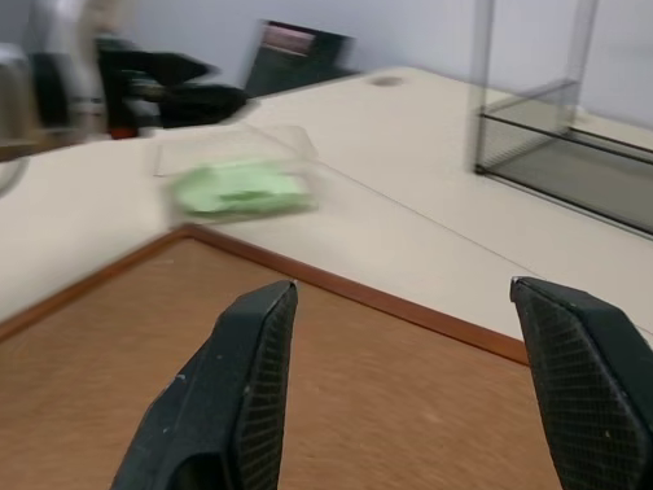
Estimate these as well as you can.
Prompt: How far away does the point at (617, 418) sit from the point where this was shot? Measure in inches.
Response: 2.4

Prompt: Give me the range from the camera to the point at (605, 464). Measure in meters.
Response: 0.063

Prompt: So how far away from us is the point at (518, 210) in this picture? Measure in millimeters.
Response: 468

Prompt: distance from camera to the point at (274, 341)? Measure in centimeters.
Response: 7.8

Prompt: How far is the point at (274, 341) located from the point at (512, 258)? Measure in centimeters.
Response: 35.7

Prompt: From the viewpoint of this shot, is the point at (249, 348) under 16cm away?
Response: yes

